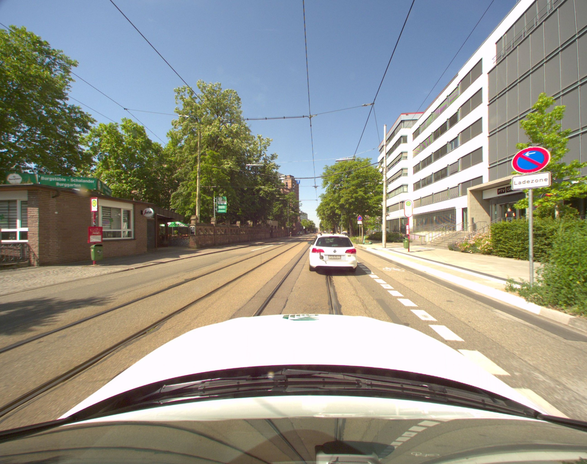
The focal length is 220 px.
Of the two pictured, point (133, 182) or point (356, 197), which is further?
point (133, 182)

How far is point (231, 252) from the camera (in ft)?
55.8

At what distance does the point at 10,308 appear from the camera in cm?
452

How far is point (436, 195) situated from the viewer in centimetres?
3290

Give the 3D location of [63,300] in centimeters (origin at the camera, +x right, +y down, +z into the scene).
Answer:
(-544, 159, 509)

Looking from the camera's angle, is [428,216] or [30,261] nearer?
[30,261]

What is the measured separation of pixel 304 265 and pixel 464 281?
227 inches

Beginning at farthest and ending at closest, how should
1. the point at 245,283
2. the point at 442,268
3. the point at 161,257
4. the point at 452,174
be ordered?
1. the point at 452,174
2. the point at 161,257
3. the point at 442,268
4. the point at 245,283

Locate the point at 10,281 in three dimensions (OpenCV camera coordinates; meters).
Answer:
(-9.22, 1.61, 7.05)

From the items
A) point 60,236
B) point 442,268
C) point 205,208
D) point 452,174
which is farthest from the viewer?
point 452,174

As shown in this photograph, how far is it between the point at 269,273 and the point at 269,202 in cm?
3917

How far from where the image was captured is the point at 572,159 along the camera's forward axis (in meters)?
14.5

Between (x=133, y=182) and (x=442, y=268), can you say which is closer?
(x=442, y=268)

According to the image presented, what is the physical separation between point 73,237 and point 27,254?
1.57 metres

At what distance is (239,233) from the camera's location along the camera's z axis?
96.6ft

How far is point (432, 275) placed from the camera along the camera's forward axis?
26.5 ft

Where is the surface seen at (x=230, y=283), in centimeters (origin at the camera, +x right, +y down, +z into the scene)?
(-200, 155, 653)

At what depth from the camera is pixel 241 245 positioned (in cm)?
2440

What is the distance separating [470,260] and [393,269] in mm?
4485

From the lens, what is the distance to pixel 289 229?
78925 mm

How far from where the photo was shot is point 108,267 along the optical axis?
31.8ft

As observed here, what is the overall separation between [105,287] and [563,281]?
1052 cm

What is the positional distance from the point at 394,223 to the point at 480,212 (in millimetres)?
25289
